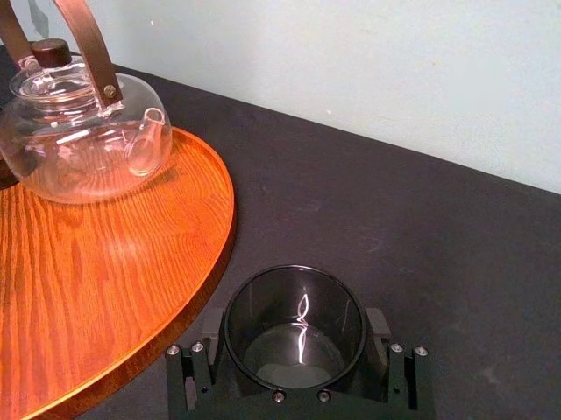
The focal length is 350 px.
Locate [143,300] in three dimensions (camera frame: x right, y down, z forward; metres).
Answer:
(-0.097, 0.059, 0.238)

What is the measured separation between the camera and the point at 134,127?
285 mm

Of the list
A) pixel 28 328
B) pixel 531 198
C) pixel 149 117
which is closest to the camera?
pixel 28 328

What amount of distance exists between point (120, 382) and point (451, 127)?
0.361 m

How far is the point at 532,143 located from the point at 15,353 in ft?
1.448

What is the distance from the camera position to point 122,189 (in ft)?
0.983

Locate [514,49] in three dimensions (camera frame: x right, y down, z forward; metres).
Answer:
(0.196, -0.140, 0.288)

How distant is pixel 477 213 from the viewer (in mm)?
302

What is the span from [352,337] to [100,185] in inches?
9.39

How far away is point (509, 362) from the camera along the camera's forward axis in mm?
205

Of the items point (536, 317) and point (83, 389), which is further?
point (536, 317)

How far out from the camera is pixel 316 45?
0.381m

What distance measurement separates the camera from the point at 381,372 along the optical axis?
0.492 feet

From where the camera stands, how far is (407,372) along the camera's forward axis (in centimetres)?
14.7

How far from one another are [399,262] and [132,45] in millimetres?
535

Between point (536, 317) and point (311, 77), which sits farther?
point (311, 77)

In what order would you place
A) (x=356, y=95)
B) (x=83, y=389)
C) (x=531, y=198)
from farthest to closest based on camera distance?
(x=356, y=95), (x=531, y=198), (x=83, y=389)

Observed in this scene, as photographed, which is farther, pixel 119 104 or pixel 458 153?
pixel 458 153

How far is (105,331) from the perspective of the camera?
22.2 cm

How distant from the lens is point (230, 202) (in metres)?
0.298

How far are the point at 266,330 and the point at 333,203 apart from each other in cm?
14.9

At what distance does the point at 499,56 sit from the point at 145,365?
36.5 centimetres

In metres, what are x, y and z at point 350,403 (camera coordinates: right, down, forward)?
(0.024, 0.067, 0.122)
